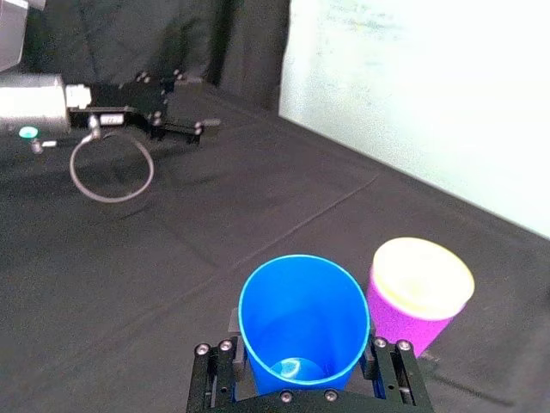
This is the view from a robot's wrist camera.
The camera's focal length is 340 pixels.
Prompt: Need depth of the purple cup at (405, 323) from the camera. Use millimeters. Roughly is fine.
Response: Approximately 218 millimetres.

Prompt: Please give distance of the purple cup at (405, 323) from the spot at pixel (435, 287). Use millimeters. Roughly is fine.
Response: It's about 30 millimetres.

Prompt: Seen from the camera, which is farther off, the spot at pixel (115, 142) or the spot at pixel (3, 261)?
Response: Looks like the spot at pixel (115, 142).

